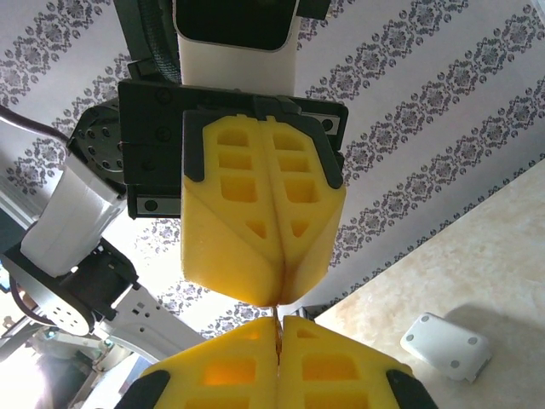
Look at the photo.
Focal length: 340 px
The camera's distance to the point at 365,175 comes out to 27 inches.
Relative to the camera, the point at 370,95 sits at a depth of 25 inches.
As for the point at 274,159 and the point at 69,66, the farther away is the point at 69,66.
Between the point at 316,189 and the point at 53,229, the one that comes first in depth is the point at 316,189.
